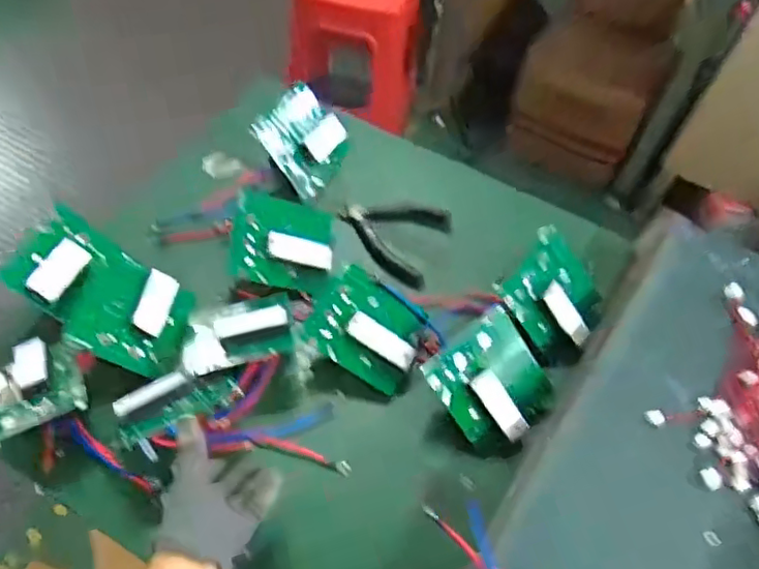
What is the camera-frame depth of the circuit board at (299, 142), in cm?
87.5
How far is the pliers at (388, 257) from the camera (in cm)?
86.1
